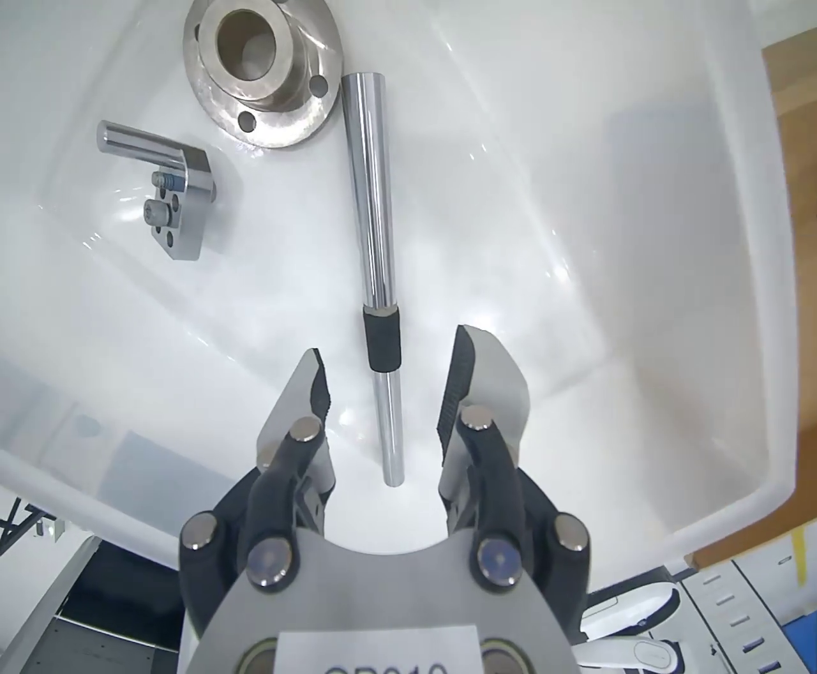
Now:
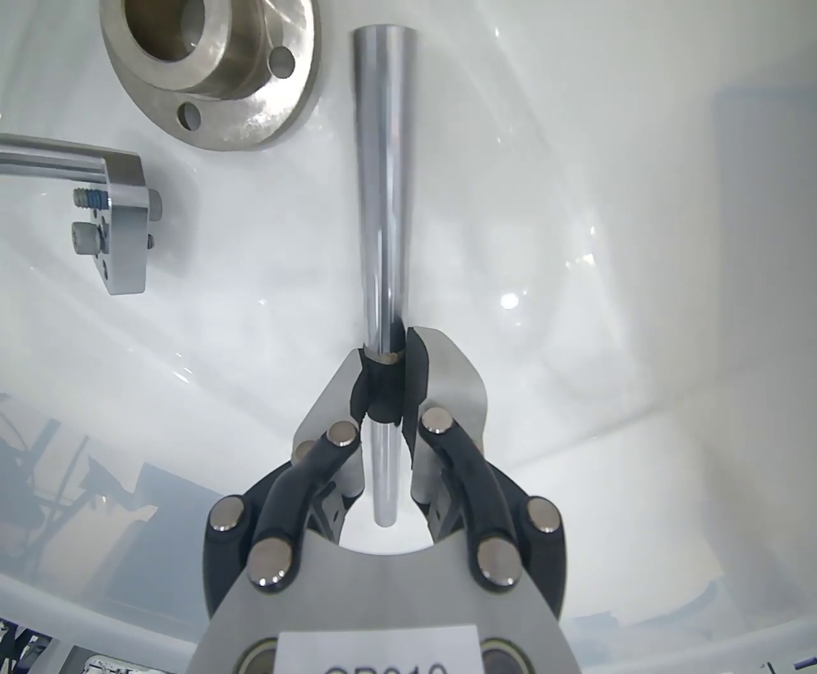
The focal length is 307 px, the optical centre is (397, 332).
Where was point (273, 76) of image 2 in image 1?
[312, 96]
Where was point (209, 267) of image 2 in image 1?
[245, 243]
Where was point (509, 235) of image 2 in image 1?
[479, 217]
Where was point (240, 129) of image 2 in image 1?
[283, 133]
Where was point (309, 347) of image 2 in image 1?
[323, 312]
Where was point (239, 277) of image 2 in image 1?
[269, 251]
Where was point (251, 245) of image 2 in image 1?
[282, 225]
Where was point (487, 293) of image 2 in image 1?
[465, 263]
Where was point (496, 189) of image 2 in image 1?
[469, 182]
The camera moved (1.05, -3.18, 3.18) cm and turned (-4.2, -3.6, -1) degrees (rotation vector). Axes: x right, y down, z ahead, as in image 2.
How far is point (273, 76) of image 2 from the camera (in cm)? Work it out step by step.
Same point in image 1: (312, 96)
Lens distortion: too large to triangulate
Estimated depth ≈ 8.9 cm
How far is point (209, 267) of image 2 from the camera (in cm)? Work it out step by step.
Same point in image 1: (245, 243)
Lens distortion: small
With the camera's turn undone = (245, 243) rotated by (4.2, 3.6, 1) degrees = (267, 218)
Parallax in x = 267 - 209 = 58 px
Pixels from centre = 267 - 397 = -130 px
Depth = (focal length * move right - pixels from centre * move ahead) / parallax = (307 * 1.05 - (-130) * 3.18) / 58 = (322.35 - (-413.4)) / 58 = 735.75 / 58 = 12.7 cm
